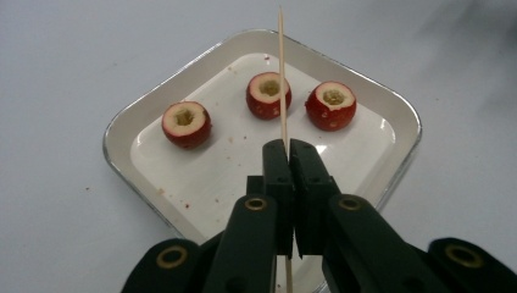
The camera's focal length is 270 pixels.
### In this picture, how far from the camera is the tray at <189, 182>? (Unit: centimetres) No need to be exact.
The camera is 16 centimetres from the tray at <189, 182>.

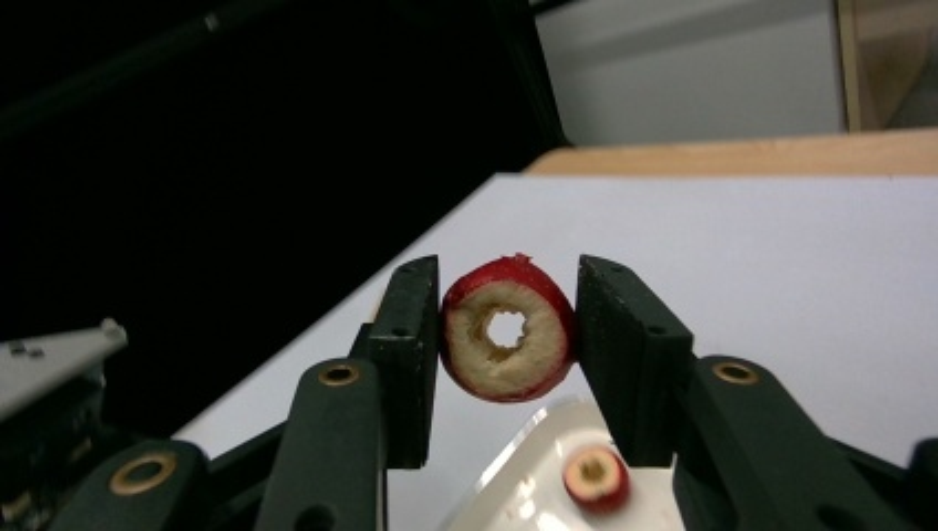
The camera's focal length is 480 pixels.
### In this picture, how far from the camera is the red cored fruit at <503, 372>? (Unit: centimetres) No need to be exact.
The camera is 8 centimetres from the red cored fruit at <503, 372>.

